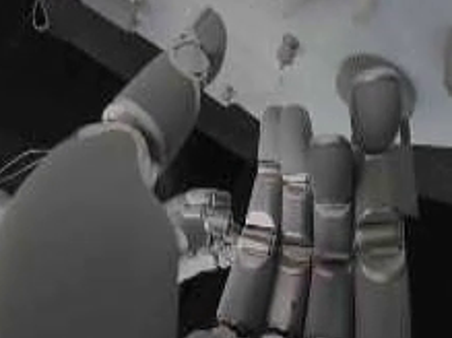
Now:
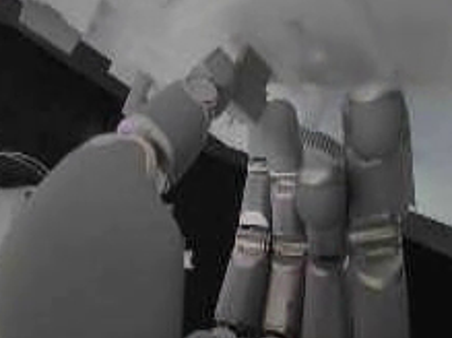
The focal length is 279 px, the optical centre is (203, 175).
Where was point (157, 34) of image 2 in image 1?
out of view
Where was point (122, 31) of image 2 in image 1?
out of view
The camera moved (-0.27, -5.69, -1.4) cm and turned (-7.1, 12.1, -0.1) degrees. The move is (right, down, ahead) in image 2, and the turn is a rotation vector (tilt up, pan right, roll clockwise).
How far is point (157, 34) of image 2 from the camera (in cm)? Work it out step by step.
Match in image 1: out of view, so can't triangulate
Depth ~ 18.0 cm
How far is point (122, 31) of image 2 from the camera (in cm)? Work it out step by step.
Match in image 1: out of view, so can't triangulate
Depth ~ 21.3 cm
